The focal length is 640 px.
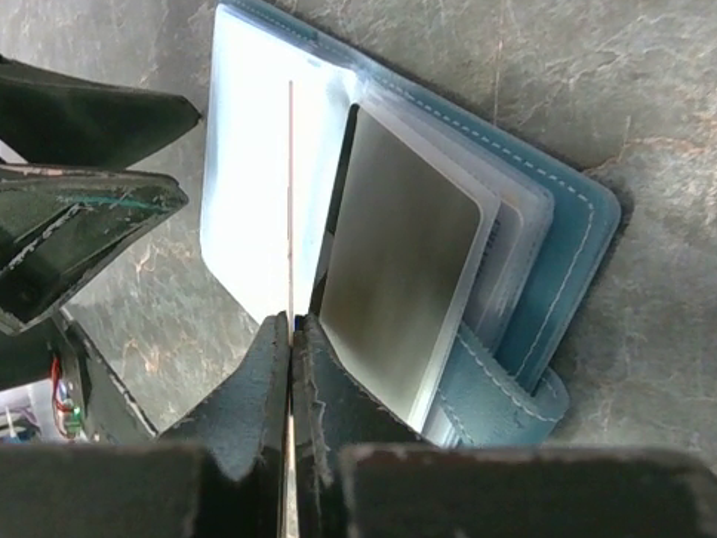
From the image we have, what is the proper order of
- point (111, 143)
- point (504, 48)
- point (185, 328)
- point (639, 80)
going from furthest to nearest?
point (185, 328), point (111, 143), point (504, 48), point (639, 80)

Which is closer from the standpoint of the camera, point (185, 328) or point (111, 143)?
point (111, 143)

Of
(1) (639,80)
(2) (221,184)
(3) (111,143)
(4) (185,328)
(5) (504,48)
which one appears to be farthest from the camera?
(4) (185,328)

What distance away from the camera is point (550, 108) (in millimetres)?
130

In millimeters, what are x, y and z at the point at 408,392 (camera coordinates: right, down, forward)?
(12, 30, 158)

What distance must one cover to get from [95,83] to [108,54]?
4.40 inches

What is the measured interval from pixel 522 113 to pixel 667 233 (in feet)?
0.124

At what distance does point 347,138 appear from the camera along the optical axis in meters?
0.162

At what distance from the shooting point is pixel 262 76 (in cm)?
18.6

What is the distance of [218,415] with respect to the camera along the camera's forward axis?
86 millimetres

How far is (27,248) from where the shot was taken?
22.1 centimetres

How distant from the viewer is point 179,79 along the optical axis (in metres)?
0.268

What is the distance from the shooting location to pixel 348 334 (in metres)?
0.178

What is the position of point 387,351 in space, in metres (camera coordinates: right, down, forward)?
(0.007, 0.021, 0.164)

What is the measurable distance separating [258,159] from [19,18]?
425 mm

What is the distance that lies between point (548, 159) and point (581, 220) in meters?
0.014

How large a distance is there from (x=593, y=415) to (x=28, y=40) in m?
0.515

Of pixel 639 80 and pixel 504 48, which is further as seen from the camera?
pixel 504 48

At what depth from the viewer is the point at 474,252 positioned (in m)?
0.131

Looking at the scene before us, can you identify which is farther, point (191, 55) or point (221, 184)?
point (191, 55)

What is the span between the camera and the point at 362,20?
16.9 cm

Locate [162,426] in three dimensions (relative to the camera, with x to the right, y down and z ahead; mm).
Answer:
(-123, 98, 393)
